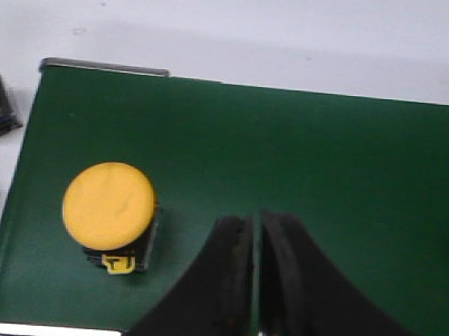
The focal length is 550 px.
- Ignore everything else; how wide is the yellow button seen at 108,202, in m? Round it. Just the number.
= 0.04
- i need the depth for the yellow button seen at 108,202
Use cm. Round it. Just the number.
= 26
